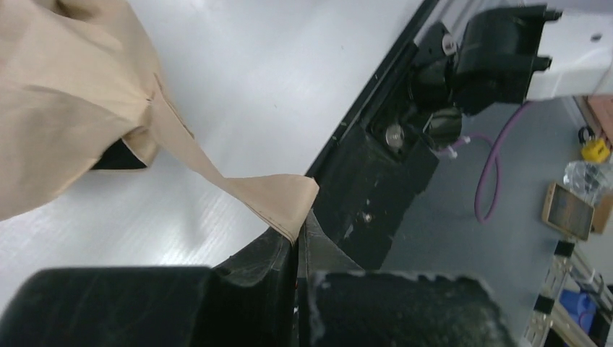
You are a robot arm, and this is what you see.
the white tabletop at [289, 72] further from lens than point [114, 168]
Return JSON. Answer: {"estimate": true}
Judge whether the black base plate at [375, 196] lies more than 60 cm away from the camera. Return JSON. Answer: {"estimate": false}
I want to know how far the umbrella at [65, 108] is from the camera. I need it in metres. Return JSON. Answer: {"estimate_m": 0.197}
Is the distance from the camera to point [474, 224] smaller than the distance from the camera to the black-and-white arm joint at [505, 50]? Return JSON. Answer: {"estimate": false}
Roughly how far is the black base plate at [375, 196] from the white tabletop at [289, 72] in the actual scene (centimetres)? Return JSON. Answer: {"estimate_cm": 17.6}
